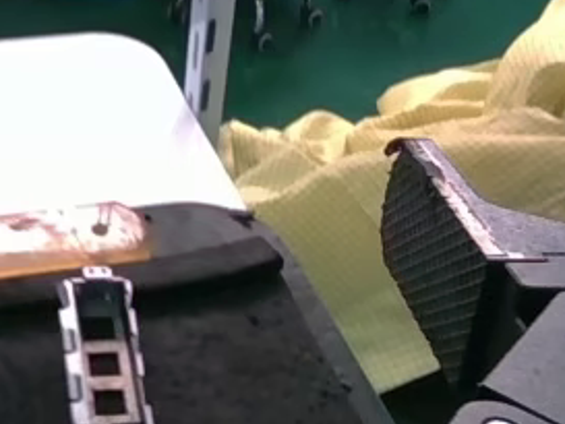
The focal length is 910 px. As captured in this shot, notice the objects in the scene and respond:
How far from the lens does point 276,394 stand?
431 millimetres

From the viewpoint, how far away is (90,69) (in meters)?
0.648

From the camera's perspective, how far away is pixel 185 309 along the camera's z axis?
0.458 m

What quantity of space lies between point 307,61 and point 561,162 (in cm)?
189.2

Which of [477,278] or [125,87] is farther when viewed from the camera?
[125,87]

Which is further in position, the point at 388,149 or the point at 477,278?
the point at 388,149

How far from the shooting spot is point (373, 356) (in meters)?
0.565

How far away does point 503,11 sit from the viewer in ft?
9.206

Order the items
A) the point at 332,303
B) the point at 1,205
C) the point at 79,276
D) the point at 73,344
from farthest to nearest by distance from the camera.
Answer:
1. the point at 332,303
2. the point at 1,205
3. the point at 79,276
4. the point at 73,344

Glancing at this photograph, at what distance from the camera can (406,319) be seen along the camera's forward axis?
1.884 ft

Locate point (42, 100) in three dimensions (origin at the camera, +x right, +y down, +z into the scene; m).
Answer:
(-0.164, -0.076, 0.604)

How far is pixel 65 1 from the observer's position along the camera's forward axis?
2431 millimetres

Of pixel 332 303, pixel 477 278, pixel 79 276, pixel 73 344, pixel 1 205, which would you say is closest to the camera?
pixel 477 278

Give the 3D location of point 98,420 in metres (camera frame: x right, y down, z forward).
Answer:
(-0.079, 0.090, 0.390)

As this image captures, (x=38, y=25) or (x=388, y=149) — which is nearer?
(x=388, y=149)

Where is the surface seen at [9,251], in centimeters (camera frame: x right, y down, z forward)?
(-14.1, 2.2, 45.8)

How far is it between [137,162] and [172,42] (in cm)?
180.5

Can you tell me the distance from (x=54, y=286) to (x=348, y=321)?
20.2cm

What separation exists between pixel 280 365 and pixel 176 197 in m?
0.145

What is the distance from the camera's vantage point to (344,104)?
2282mm

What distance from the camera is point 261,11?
2471 millimetres

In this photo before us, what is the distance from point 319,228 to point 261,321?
0.128 meters
